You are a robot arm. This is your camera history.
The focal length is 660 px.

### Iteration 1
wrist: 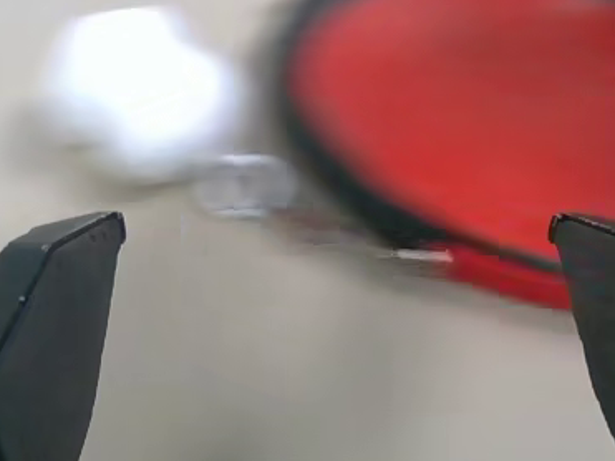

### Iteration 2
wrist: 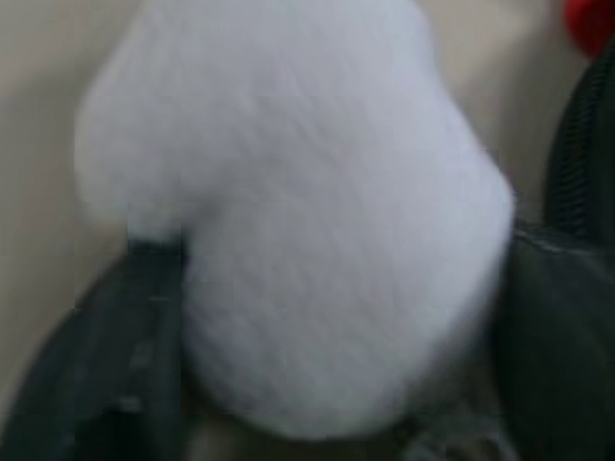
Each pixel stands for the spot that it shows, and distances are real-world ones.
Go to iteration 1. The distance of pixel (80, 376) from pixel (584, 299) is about 71 mm.
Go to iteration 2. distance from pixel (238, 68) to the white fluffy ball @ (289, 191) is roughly 16 mm
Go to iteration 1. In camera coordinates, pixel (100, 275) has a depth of 92 mm.
